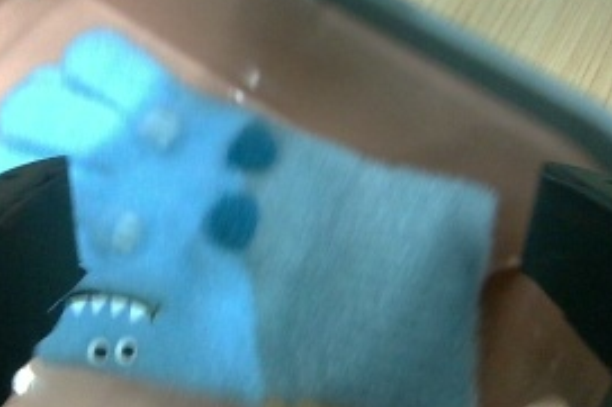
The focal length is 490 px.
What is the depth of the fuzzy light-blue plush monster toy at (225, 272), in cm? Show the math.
Real span ≈ 6.9 cm
Opposite edges: (197, 393), (262, 117)
Span in pixels = √((262 - 197)² + (393 - 117)²) = 284 px
Depth = focal length × real span / span in pixels = 490 × 6.9 / 284 = 11.9 cm
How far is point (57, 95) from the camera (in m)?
0.131
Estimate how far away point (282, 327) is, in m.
0.112
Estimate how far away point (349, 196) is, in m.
0.117
